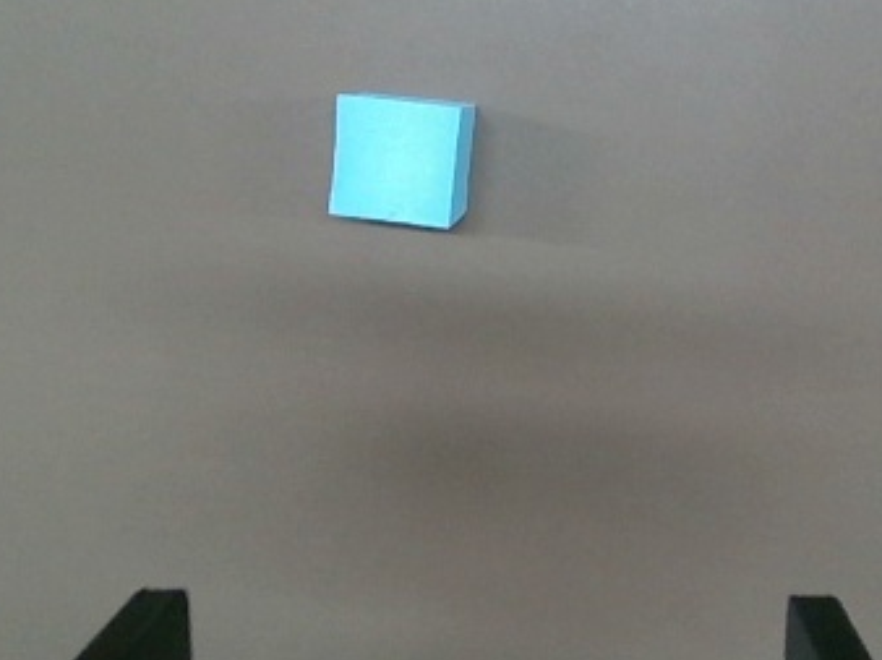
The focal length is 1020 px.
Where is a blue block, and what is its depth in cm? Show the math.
Location: (400, 144)
Edge pixels: (334, 154), (467, 167)
Span in the image = √((467 − 334)² + (167 − 154)²) = 134 px
Real span ≈ 6.9 cm
Depth = focal length × real span / span in the image = 1020 × 6.9 / 134 = 52.5 cm
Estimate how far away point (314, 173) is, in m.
0.556
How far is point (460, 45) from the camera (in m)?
0.542
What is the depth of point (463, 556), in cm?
59.1
